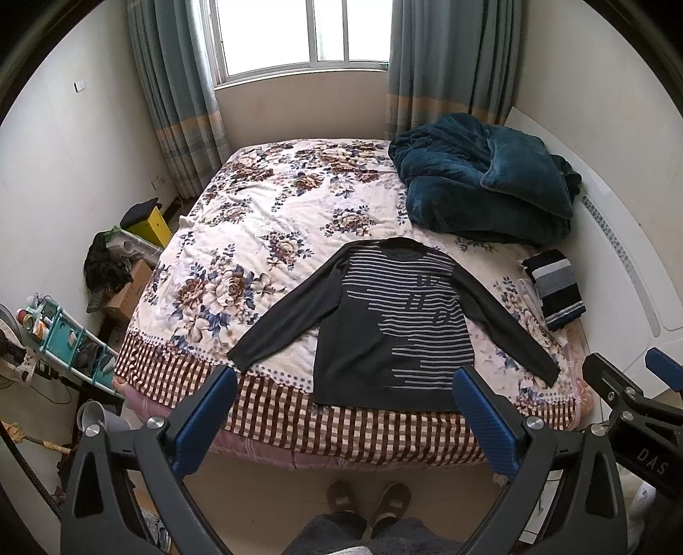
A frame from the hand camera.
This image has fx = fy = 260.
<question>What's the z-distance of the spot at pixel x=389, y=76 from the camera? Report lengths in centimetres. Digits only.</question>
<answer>125.9</answer>
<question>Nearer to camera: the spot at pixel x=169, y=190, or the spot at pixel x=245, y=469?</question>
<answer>spot at pixel x=245, y=469</answer>
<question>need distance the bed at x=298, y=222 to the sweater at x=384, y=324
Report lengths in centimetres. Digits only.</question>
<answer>57.7</answer>
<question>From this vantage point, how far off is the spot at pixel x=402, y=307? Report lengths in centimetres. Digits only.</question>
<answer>81.4</answer>
